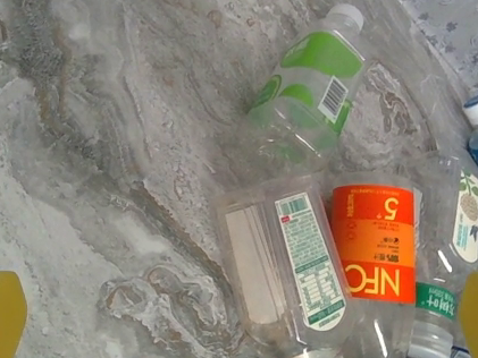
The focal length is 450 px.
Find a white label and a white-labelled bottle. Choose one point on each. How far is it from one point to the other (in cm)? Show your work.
White label: pixel (316, 279), depth ≈ 25.4 cm
White-labelled bottle: pixel (299, 313), depth ≈ 24.4 cm
Gap across the image ≈ 1.9 cm
Depth gap = 25.4 − 24.4 = 1.0 cm
Straight-line distance = √(gap across the image² + depth gap²) = √(1.9² + 1.0²) = 2.1 cm
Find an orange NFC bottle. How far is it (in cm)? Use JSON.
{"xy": [374, 211], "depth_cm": 30.2}
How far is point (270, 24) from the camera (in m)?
0.382
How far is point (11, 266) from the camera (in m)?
0.227
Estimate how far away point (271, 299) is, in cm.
24.9
